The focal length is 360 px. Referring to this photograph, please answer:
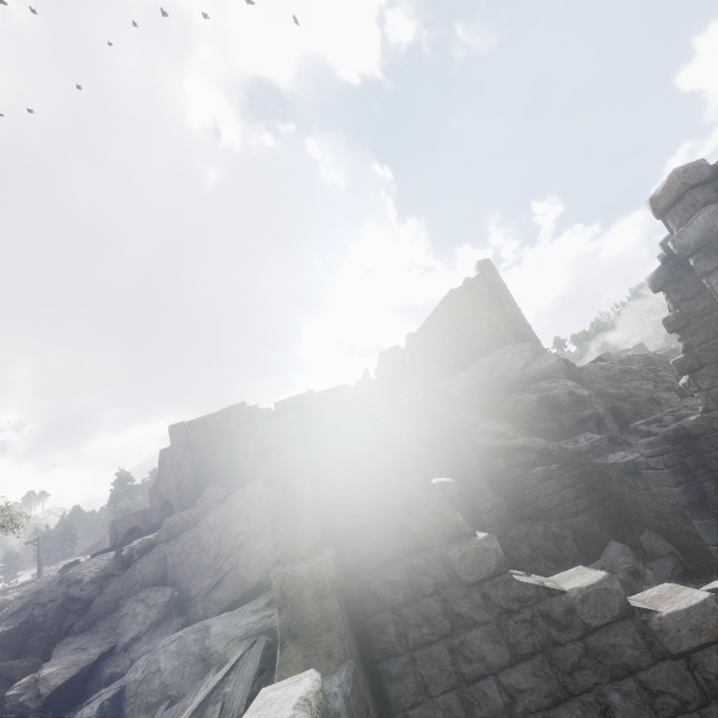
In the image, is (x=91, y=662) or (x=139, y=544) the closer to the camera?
(x=91, y=662)

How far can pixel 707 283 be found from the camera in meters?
6.43

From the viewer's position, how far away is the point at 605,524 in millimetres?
13336

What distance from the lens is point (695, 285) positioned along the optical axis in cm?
781

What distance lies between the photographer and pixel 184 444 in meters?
26.9

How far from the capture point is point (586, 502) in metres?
13.7

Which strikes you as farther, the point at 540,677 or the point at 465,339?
the point at 465,339

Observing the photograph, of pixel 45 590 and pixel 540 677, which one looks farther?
pixel 45 590

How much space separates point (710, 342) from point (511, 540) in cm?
837

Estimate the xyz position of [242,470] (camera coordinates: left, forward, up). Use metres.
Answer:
(8.44, 26.09, -8.11)

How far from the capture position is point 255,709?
1417 mm

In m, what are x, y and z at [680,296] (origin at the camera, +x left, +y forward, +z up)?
(-7.34, 8.20, 1.42)

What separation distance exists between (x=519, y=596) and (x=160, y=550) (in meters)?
23.1

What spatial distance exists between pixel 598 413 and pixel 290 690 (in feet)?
70.4

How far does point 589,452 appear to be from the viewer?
14031 millimetres

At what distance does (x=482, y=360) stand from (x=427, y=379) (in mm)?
4785

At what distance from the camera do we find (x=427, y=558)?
15.3 feet

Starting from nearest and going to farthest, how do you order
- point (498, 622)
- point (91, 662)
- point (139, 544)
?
point (498, 622) < point (91, 662) < point (139, 544)

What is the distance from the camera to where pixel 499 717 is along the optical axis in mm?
4051

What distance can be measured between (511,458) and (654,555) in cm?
666

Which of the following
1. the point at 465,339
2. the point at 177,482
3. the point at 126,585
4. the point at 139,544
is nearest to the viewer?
the point at 126,585

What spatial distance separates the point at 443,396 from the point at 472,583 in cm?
1082

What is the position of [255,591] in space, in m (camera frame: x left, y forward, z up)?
(5.13, 17.75, -11.51)
